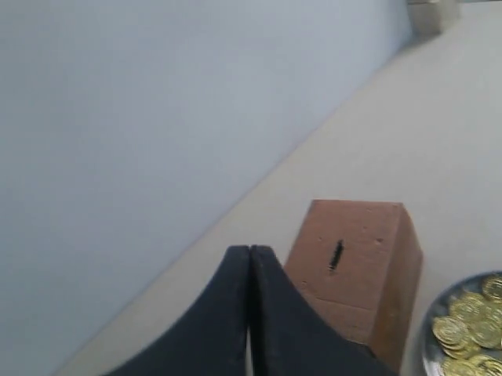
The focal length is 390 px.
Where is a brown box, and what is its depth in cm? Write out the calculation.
Location: (354, 262)
Opposite edges: (286, 264), (416, 291)
Apparent span = sqrt((416 - 286)**2 + (291 - 264)**2) = 133 px
Actual span ~ 16.8 cm
Depth = focal length * actual span / apparent span = 390 * 16.8 / 133 = 49.3 cm
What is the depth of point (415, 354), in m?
0.46
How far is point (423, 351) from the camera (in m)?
0.45
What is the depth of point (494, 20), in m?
0.89
